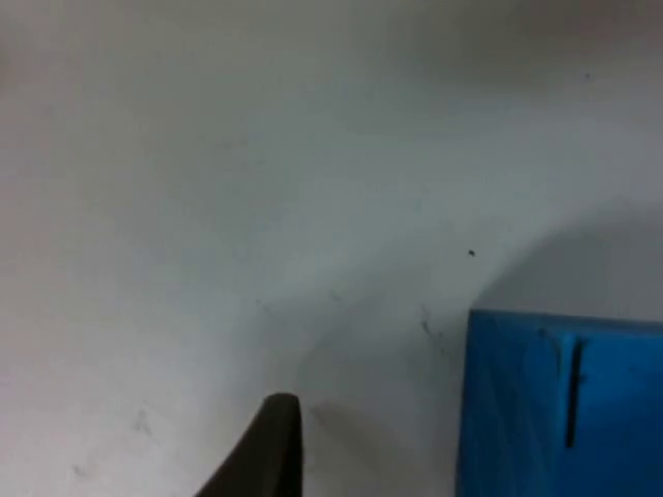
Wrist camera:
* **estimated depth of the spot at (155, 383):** 5.1 inches.
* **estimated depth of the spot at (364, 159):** 5.2 inches.
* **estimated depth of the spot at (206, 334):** 5.1 inches.
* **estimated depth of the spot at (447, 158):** 5.3 inches.
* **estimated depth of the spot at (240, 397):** 5.1 inches.
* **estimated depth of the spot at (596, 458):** 3.1 inches.
